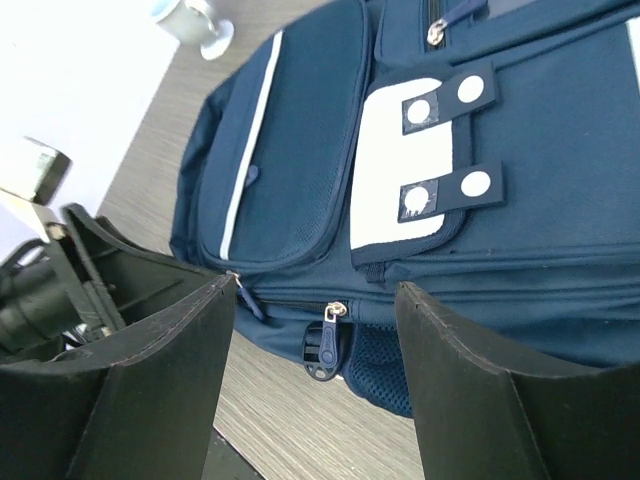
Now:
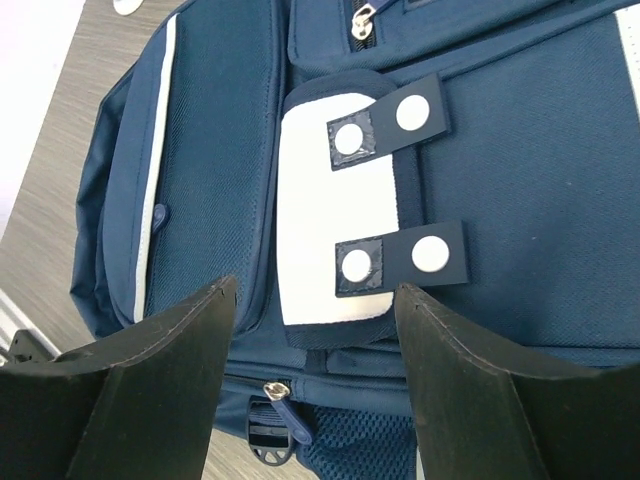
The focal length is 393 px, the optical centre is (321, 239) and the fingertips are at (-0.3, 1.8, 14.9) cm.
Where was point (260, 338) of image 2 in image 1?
[327, 266]
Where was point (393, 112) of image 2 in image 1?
[455, 89]
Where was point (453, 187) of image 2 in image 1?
[497, 141]
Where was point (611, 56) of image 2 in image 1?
[622, 50]
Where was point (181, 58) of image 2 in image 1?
[283, 61]
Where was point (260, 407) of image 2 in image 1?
[315, 331]
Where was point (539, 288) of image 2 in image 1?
[558, 206]
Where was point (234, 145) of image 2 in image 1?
[323, 120]
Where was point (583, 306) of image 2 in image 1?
[593, 218]
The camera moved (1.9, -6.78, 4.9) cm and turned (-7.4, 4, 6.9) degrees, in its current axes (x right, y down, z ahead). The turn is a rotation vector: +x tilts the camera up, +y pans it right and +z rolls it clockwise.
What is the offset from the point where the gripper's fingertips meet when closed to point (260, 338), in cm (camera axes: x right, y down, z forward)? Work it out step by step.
Same point in image 1: (327, 266)
Lens distortion: small
Corrected for the turn = (327, 266) rotated by (7.4, -4, -6.9) degrees = (300, 216)
Parallax in y = 216 - 338 = -122 px
Pixels from centre = 216 - 239 = -23 px
Depth = (focal length * move down - pixels from centre * move ahead) / parallax = (393 * (-6.78) - (-23) * 4.9) / (-122) = (-2664.54 - (-112.7)) / (-122) = -2551.84 / (-122) = 20.9 cm
Right of the camera = (x - centre x) * depth / focal length = (260 - 321) * 20.9 / 393 = -3.2 cm
Down from the camera = (y - centre y) * depth / focal length = (338 - 239) * 20.9 / 393 = 5.3 cm
Offset = (right, down, depth) - fingertips = (-3.2, 5.3, 20.9) - (-0.3, 1.8, 14.9) = (-2.9, 3.5, 6.0) cm
Between the fingers? no
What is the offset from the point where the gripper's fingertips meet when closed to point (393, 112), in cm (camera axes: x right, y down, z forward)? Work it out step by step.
Same point in image 1: (455, 89)
Lens distortion: small
Corrected for the turn = (455, 89) rotated by (7.4, -4, -6.9) degrees = (410, 17)
Parallax in y = 17 - 112 = -95 px
Pixels from centre = 17 - 239 = -222 px
Depth = (focal length * move down - pixels from centre * move ahead) / parallax = (393 * (-6.78) - (-222) * 4.9) / (-95) = (-2664.54 - (-1087.8)) / (-95) = -1576.74 / (-95) = 16.6 cm
Right of the camera = (x - centre x) * depth / focal length = (393 - 321) * 16.6 / 393 = 3.0 cm
Down from the camera = (y - centre y) * depth / focal length = (112 - 239) * 16.6 / 393 = -5.4 cm
Offset = (right, down, depth) - fingertips = (3.0, -5.4, 16.6) - (-0.3, 1.8, 14.9) = (3.3, -7.2, 1.7) cm
Between the fingers? no
